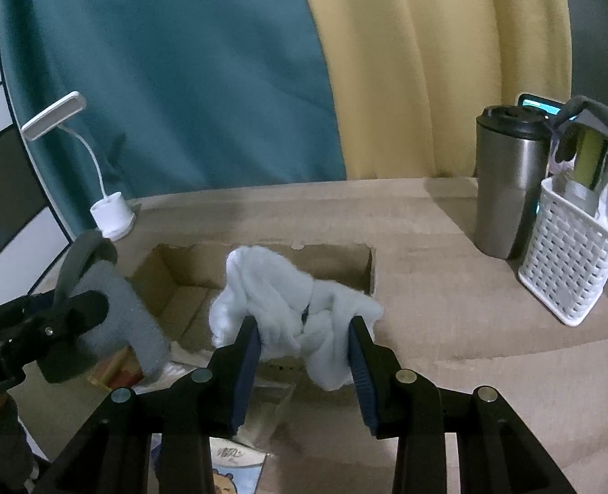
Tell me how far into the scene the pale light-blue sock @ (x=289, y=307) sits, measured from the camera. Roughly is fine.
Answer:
0.12 metres.
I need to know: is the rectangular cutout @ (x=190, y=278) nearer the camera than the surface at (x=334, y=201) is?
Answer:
Yes.
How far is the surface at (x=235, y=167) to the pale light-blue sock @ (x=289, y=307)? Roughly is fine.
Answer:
0.47 metres.
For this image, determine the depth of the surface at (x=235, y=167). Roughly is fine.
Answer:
0.54 metres.
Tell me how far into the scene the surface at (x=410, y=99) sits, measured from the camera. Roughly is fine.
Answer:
0.36 metres.
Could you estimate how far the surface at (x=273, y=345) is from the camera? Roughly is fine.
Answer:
0.11 metres.
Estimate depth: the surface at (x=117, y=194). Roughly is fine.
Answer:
0.51 metres.
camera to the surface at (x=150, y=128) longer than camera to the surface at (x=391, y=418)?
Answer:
Yes.
